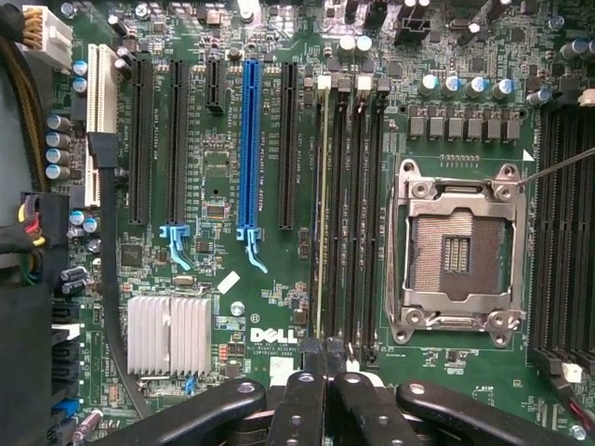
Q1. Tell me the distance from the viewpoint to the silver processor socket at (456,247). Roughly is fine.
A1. 20 centimeters.

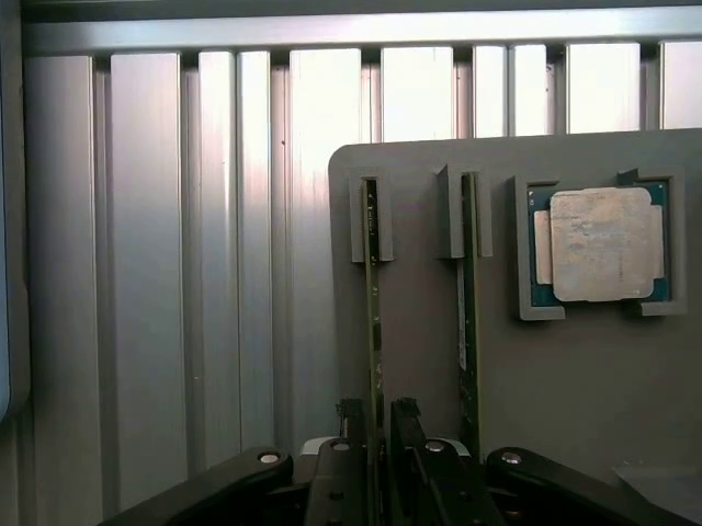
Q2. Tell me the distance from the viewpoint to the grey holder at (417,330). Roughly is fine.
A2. 18 centimeters.

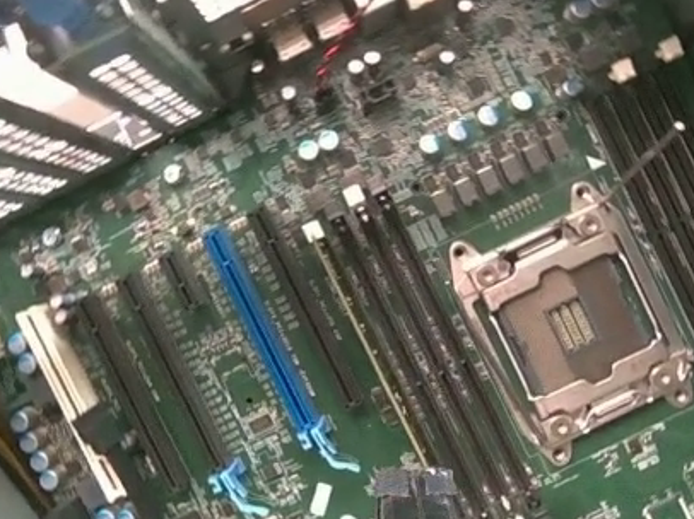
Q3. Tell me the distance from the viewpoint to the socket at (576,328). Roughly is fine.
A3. 28 centimeters.

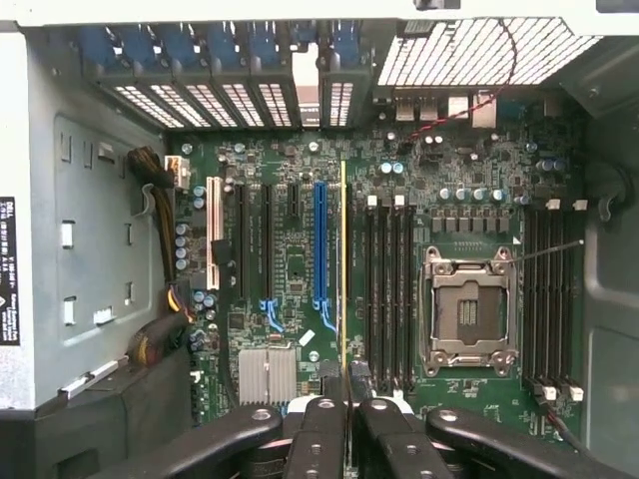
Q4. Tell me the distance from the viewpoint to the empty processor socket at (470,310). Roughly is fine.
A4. 31 centimeters.

